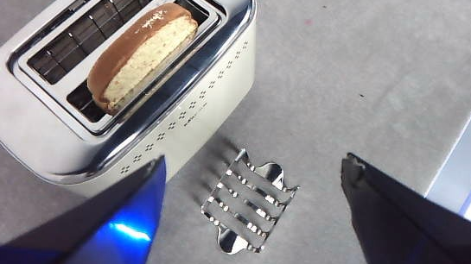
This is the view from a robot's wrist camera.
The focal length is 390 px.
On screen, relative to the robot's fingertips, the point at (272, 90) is higher.
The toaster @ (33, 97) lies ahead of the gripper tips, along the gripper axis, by 19 cm.
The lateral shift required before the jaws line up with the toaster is 18 cm left.
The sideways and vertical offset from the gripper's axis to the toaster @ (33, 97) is 18 cm left and 5 cm down.
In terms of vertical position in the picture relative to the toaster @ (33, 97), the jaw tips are further down.
